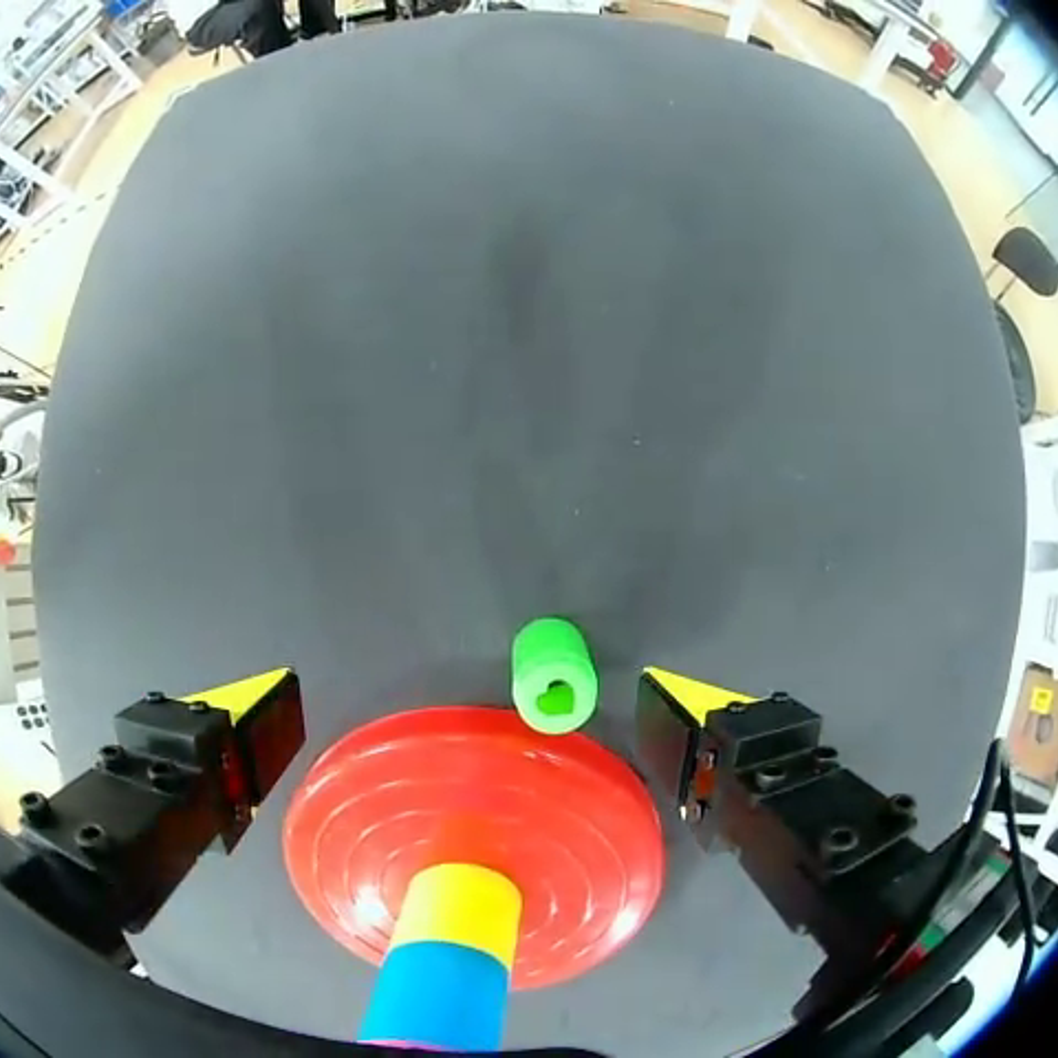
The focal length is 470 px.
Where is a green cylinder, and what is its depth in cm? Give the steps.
Location: (552, 671)
Edges: (512, 675), (596, 675)
Span in pixels = 596 - 512 = 84 px
Actual span ≈ 2.3 cm
Depth = focal length · actual span / span in pixels = 470 · 2.3 / 84 = 12.9 cm
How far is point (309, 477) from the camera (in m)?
0.18
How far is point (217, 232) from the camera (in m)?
0.20
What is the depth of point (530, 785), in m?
0.15
